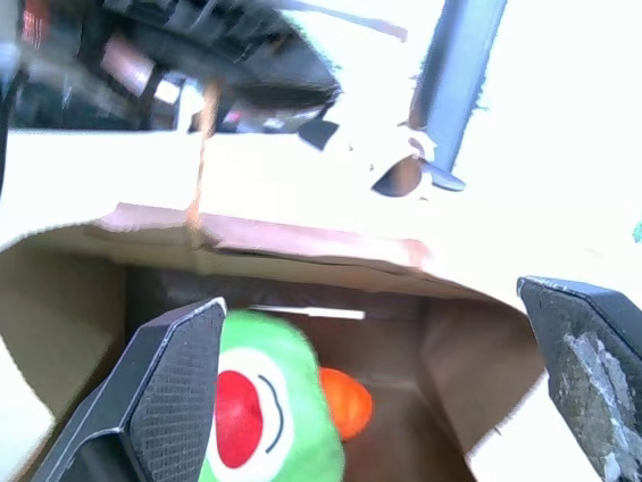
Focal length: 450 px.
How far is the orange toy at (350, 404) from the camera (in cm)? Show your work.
True size ~ 3.5 cm
Edges: (340, 371), (359, 432)
Size in pixels = sqrt((359 - 340)**2 + (432 - 371)**2) = 64 px
Depth = focal length * true size / size in pixels = 450 * 3.5 / 64 = 24.6 cm
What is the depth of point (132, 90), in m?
0.149
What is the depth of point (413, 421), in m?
0.255
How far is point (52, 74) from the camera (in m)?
0.146
